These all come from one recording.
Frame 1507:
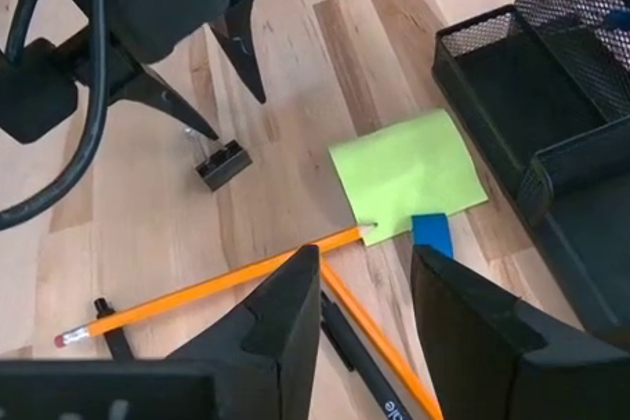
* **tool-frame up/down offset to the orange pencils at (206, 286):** Down 8.4 cm.
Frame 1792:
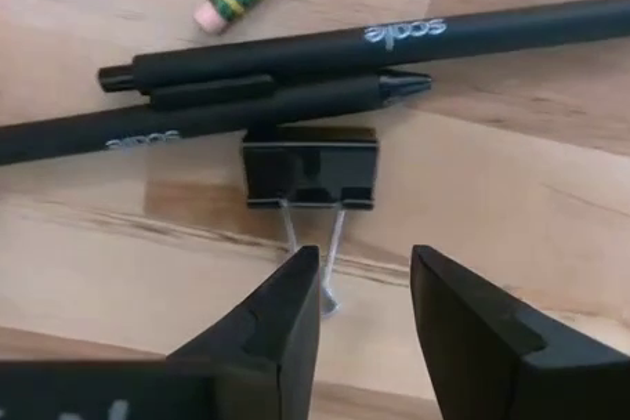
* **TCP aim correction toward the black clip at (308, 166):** Left 1.6 cm, up 2.1 cm.
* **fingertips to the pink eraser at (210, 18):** 7.0 cm.
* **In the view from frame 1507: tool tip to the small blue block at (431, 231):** 14.7 cm.
